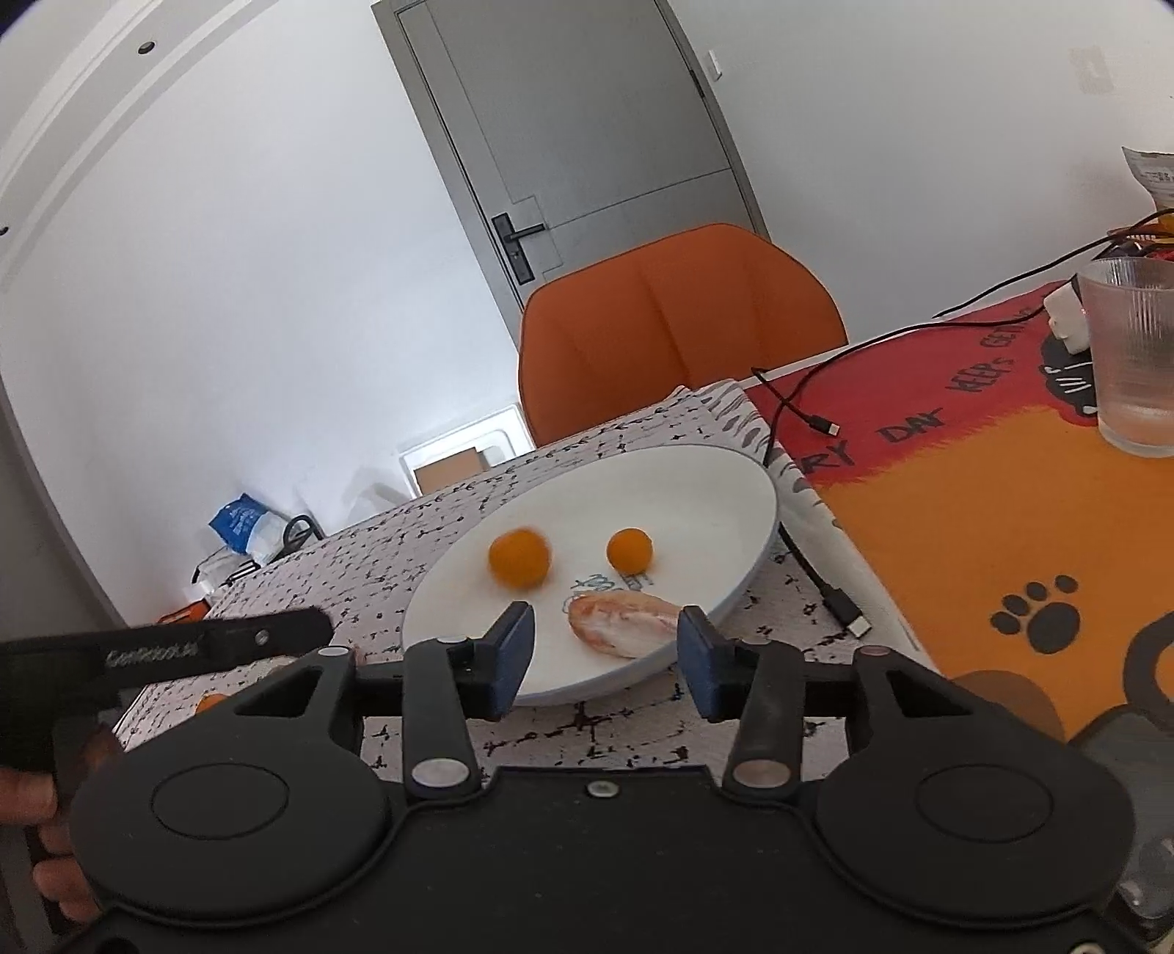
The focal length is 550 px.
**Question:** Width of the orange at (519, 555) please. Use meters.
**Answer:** The orange at (519, 555): about 0.035 meters.

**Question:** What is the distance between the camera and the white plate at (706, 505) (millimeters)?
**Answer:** Roughly 300 millimeters from the viewpoint.

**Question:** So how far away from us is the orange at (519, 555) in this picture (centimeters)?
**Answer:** It's roughly 30.5 centimeters from the lens.

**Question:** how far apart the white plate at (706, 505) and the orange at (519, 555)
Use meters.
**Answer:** Close to 0.108 meters.

